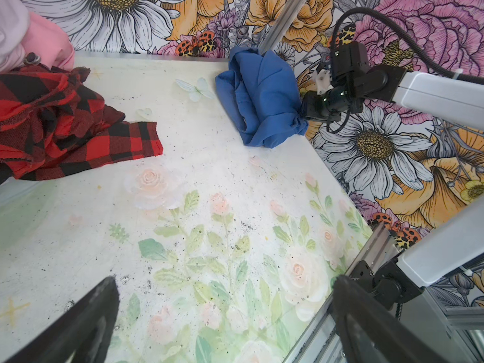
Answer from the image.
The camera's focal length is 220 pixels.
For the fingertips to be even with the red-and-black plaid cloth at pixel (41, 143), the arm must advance 0.204 meters.
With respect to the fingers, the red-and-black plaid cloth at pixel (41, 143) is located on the left.
